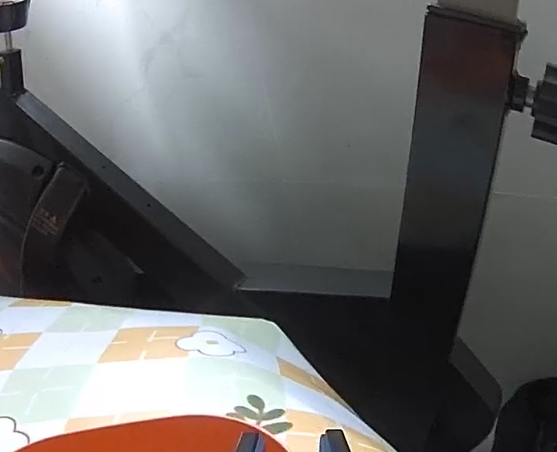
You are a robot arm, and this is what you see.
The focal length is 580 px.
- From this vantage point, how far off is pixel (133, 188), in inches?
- Around 23.4 inches.
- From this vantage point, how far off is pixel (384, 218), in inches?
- Around 31.1 inches.
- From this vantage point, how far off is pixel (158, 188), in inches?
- Around 37.9 inches.
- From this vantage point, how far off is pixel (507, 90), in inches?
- Around 13.8 inches.
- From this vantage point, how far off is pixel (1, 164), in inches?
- Around 25.0 inches.
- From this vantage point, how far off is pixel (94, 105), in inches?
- Around 37.4 inches.
